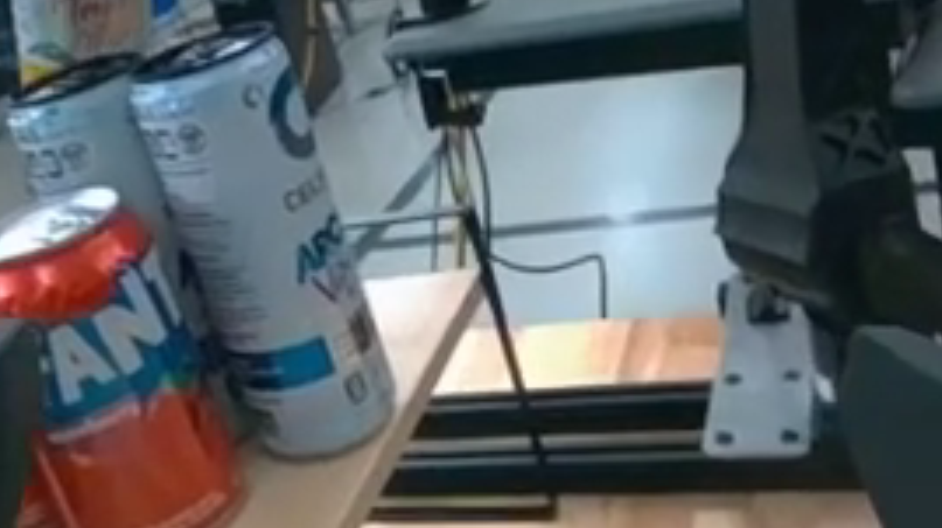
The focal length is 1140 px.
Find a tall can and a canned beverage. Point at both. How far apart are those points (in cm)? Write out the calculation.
Tall can: pixel (218, 110), depth ≈ 38.2 cm
Canned beverage: pixel (141, 466), depth ≈ 37.6 cm
Gap in the image plane ≈ 12.1 cm
Depth gap = 38.2 - 37.6 = 0.6 cm
Straight-line distance = √(gap in the image plane² + depth gap²) = √(12.1² + 0.6²) = 12.1 cm
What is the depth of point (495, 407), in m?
0.660
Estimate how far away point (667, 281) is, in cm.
246.0
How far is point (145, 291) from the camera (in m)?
0.371
